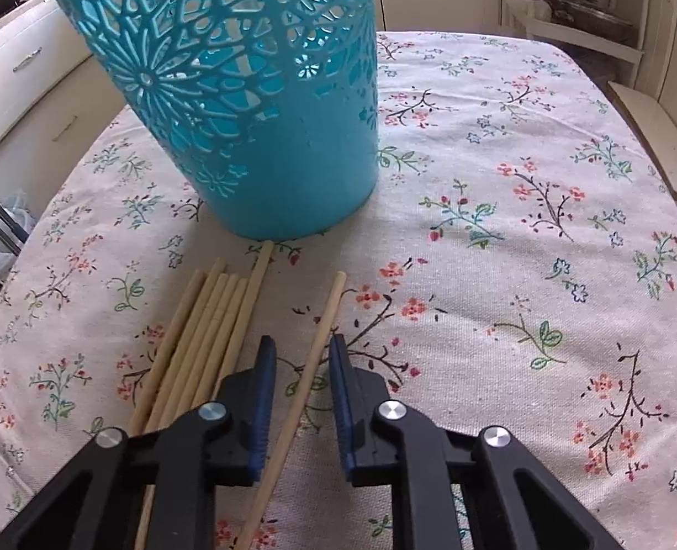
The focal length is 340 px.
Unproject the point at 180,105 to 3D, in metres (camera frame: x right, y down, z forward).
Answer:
(-0.050, -0.055, 0.091)

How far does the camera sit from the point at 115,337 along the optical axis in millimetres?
145

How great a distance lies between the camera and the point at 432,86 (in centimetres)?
22.2

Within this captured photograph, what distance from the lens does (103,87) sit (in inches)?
38.54

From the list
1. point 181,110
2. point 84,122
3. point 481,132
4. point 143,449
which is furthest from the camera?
point 84,122

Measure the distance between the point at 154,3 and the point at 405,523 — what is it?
0.131m

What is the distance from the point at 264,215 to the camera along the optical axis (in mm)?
147

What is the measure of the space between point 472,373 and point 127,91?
0.162 metres

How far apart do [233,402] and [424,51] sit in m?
0.315

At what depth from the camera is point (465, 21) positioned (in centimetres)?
75.2

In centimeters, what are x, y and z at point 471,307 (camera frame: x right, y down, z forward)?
(5.4, 1.3, 13.0)

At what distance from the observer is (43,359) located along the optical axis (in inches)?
5.52

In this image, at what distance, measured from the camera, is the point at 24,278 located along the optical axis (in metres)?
0.180

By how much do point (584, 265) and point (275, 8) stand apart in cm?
16.0

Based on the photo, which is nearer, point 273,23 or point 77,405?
point 273,23

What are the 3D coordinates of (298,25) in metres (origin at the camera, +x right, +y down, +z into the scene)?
(-0.010, -0.073, 0.079)

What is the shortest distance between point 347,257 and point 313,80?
3.11 inches

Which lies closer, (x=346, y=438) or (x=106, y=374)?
(x=346, y=438)

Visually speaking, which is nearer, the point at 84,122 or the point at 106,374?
the point at 106,374

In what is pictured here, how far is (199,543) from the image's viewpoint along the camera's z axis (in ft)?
0.135

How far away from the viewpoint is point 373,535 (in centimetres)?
8.8

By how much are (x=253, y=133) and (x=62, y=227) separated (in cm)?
21.5

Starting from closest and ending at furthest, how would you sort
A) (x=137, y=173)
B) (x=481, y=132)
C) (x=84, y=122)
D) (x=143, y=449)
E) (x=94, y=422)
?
(x=143, y=449) < (x=94, y=422) < (x=481, y=132) < (x=137, y=173) < (x=84, y=122)
